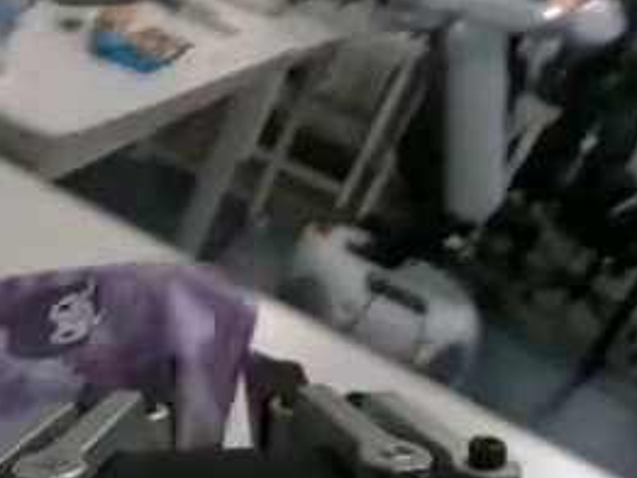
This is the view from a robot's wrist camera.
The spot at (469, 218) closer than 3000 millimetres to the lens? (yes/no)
Yes

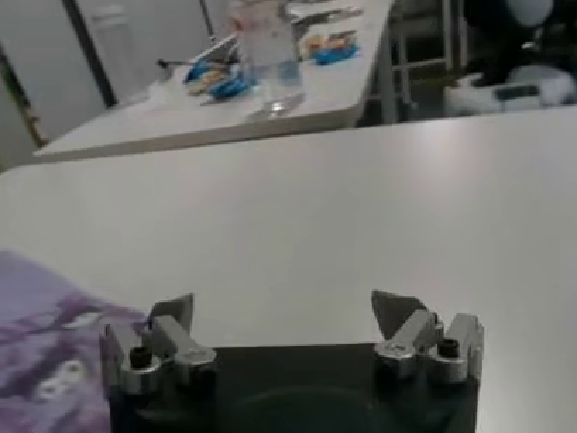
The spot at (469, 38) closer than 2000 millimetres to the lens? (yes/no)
No

